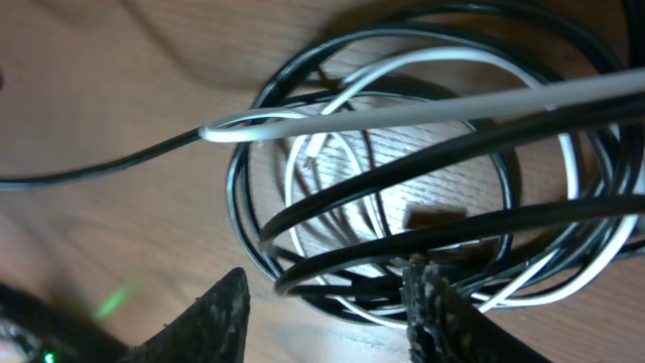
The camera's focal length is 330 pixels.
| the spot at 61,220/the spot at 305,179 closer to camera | The spot at 305,179. |
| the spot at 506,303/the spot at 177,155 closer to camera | The spot at 506,303. |
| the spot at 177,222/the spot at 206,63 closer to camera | The spot at 206,63. |
